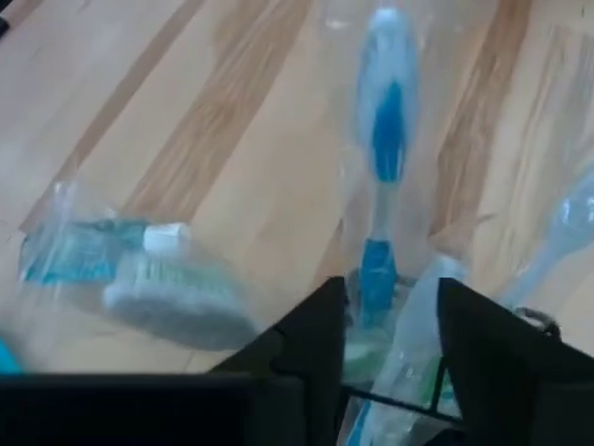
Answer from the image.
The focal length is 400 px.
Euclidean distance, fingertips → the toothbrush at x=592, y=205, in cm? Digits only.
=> 21
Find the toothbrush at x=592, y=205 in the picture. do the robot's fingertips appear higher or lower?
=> lower
